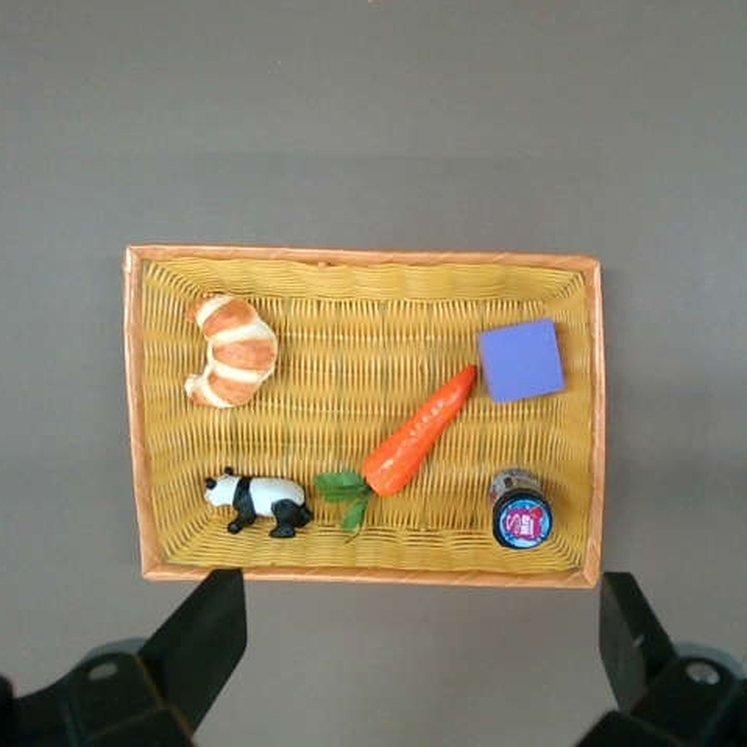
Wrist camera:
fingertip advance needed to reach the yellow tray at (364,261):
34.5 cm
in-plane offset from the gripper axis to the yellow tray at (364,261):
left by 6.9 cm, up by 13.0 cm
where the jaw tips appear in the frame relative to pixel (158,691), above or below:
above
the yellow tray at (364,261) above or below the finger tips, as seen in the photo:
above
